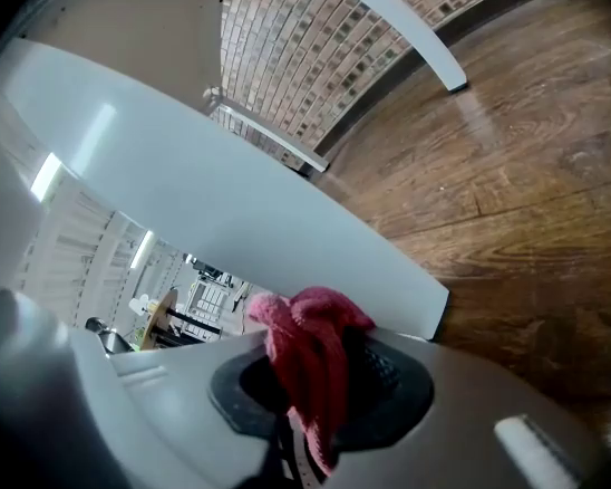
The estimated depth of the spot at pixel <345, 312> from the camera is 3.2 in.
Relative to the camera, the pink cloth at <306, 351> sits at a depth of 2.9 in.
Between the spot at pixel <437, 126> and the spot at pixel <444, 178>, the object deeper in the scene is the spot at pixel <437, 126>.
